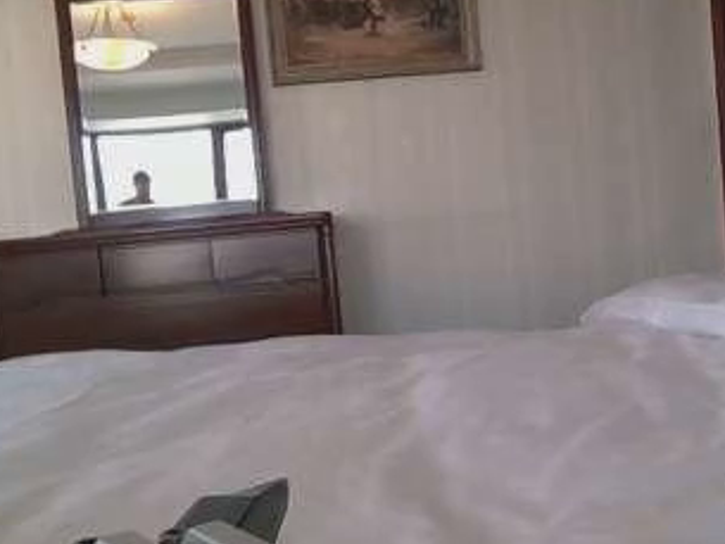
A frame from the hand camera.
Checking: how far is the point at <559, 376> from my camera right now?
Roughly 35.6 inches.
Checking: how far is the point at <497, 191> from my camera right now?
Roughly 141.0 inches.
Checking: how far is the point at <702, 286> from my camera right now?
Roughly 53.2 inches.
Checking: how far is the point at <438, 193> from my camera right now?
Roughly 141.0 inches.
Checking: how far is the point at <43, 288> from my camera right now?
Roughly 122.9 inches.
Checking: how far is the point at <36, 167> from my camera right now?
Roughly 140.3 inches.
